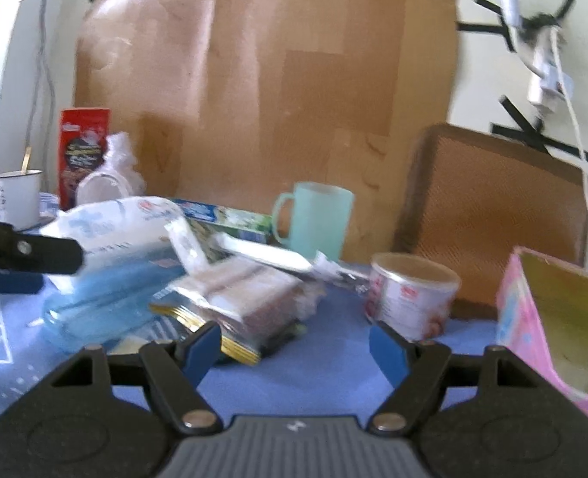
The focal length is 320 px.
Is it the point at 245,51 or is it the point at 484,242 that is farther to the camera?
the point at 245,51

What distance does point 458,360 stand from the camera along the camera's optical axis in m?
0.081

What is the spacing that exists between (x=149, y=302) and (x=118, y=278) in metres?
0.037

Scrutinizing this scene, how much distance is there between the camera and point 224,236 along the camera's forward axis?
0.276m

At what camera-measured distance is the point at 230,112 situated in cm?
50.0

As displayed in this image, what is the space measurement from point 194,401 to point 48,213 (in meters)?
0.560

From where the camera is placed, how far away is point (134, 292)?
218 mm

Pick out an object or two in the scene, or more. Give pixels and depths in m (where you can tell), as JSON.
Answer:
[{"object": "round can", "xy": [411, 297], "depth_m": 0.245}, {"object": "open pink tin box", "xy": [570, 332]}, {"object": "snack bag", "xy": [251, 302], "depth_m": 0.201}, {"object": "blue tablecloth", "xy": [325, 379], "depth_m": 0.195}]

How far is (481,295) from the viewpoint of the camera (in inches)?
16.79

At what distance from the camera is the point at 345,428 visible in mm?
53

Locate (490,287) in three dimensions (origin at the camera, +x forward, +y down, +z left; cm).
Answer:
(42.3, 7.3, -30.2)

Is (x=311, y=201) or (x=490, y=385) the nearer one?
(x=490, y=385)

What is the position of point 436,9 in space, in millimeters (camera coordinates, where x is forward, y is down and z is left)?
(376, -367, -224)

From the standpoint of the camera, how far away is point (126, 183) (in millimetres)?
417

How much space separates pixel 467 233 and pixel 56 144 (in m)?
0.866

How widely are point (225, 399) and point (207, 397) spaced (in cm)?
1.0

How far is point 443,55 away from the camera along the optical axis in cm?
39.8
